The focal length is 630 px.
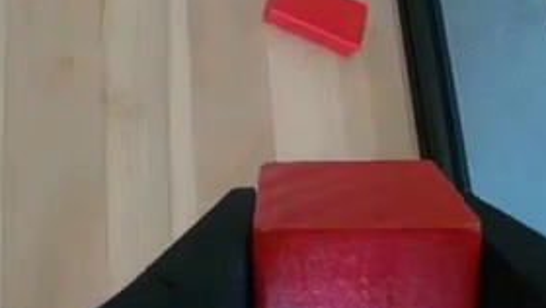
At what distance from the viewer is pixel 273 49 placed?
37.1 centimetres

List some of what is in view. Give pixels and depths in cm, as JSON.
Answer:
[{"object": "red block", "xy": [365, 287], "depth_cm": 8.7}]

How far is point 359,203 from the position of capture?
9.3cm

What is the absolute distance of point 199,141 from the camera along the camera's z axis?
0.339 metres

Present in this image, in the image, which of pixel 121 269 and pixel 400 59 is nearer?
pixel 121 269

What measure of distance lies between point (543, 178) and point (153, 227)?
1449 mm

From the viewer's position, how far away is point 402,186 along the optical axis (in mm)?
99

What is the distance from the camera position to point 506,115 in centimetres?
155.8

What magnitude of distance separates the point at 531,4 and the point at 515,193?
21.38 inches

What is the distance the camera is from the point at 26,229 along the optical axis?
29.4 centimetres

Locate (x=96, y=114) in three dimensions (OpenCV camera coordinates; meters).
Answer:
(-0.089, -0.020, 0.318)

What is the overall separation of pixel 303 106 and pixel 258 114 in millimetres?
30

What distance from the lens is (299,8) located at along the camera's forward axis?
0.371m

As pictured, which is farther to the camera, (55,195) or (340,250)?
(55,195)

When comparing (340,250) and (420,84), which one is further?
(420,84)

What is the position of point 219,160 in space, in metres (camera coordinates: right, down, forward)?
(-0.029, 0.003, 0.341)

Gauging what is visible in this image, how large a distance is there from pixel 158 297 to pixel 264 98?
295 mm

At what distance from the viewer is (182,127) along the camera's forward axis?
336 millimetres
